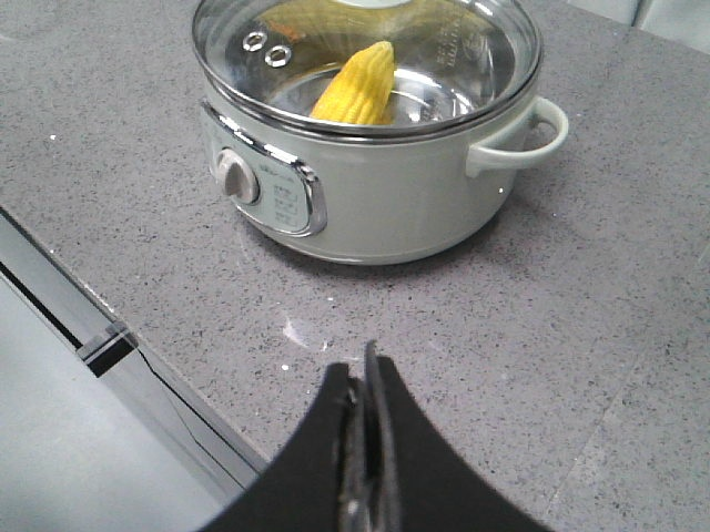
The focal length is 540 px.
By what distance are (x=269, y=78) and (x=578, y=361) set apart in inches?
12.67

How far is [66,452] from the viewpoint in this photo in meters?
1.048

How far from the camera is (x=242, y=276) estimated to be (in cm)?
41.9

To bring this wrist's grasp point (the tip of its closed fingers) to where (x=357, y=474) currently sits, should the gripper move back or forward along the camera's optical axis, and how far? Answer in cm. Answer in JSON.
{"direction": "back", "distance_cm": 2.6}

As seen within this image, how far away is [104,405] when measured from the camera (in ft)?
3.624

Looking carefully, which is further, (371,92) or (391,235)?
(371,92)

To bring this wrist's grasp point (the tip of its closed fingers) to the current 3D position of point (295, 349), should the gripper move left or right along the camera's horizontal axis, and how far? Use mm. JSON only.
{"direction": "left", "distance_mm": 42}

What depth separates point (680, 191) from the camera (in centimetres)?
47.8

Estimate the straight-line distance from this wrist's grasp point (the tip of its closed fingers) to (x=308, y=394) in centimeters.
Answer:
25.1

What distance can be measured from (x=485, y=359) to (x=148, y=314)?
0.242m

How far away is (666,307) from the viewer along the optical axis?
0.401 metres

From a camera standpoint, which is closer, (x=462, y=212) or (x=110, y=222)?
(x=462, y=212)

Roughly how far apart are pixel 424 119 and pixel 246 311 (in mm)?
222

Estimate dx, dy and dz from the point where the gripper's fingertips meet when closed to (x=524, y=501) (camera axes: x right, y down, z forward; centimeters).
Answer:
(9.7, 11.1, 20.1)

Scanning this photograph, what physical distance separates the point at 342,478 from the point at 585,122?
1.778 feet

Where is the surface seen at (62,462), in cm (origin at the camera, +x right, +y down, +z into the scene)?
(-54.3, 39.5, 103.7)

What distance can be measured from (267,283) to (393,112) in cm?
17.8

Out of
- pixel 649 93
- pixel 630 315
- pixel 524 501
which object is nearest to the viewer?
pixel 524 501

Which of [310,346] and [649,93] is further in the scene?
[649,93]

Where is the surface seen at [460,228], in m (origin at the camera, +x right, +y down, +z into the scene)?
(0.078, -0.017, 0.391)

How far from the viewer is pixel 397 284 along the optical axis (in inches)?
16.32

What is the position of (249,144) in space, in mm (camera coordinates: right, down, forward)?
(-64, -68, 342)

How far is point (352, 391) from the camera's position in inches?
3.85

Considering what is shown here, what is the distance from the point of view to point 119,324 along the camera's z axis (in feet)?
1.350

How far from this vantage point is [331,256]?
0.393 metres

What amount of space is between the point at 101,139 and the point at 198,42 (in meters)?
0.202

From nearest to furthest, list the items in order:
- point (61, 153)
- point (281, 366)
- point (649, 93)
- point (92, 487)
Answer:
point (281, 366), point (61, 153), point (649, 93), point (92, 487)
